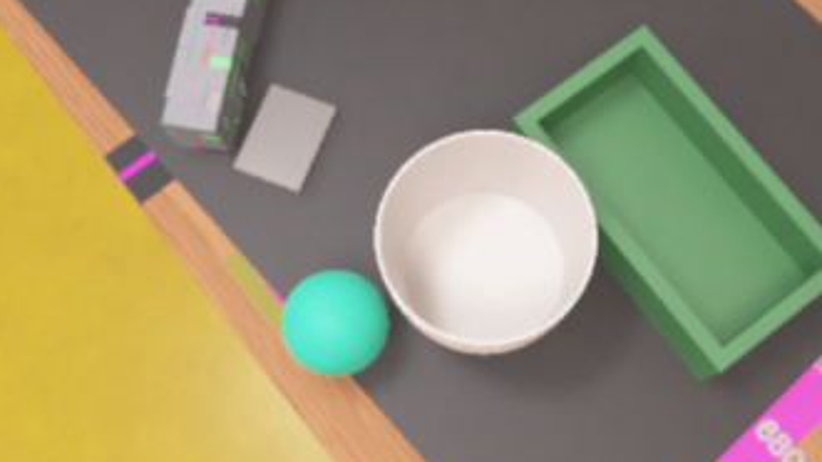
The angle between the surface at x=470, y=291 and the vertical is 90 degrees.
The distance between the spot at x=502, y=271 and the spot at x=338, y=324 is 10.7 cm.
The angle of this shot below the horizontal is 75 degrees.
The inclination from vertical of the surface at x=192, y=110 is 90 degrees.
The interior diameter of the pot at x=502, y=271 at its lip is 10.6 cm.
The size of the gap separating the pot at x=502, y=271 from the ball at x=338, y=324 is 0.8 cm.
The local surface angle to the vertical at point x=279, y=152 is 90 degrees.
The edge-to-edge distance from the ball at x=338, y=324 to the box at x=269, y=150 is 5.9 cm.
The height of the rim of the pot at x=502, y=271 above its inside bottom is 7.8 cm.
